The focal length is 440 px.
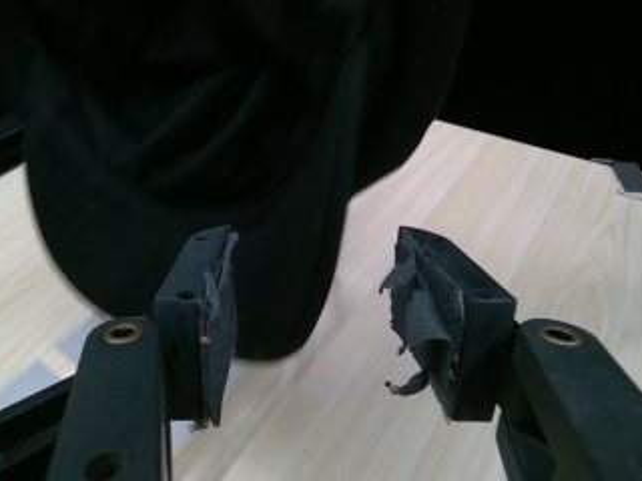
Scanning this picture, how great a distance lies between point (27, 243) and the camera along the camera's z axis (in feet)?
1.211

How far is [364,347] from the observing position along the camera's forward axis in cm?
30.2

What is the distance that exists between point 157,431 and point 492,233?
1.220 feet

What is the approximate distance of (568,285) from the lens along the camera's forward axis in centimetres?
34.4

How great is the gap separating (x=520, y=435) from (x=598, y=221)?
384 mm

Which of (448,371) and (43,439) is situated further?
(448,371)

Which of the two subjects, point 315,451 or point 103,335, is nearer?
point 103,335

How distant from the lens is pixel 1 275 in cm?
34.2

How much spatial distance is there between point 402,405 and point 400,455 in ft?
0.099

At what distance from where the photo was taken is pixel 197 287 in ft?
0.250

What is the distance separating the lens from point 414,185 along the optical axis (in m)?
0.430

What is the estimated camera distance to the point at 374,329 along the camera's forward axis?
12.29 inches

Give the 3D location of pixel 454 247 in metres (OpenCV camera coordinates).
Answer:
(0.028, 0.002, 0.097)

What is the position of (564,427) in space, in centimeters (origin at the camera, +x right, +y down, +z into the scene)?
(3.0, 2.3, 5.7)

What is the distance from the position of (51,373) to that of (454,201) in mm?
356

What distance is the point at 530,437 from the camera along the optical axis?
0.235ft

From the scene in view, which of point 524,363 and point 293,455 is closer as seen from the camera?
point 524,363
